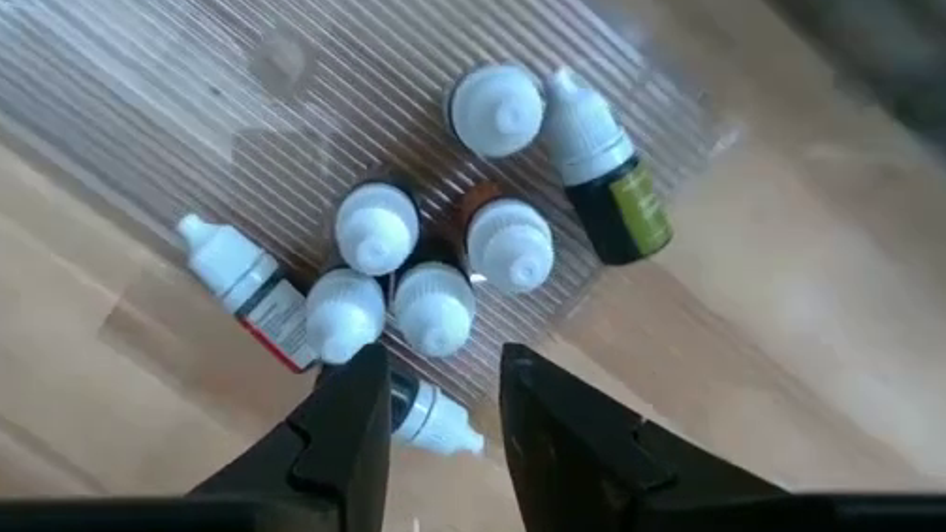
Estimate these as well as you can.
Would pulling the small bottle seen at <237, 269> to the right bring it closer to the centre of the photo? yes
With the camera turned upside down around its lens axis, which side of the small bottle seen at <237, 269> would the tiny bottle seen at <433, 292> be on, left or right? left
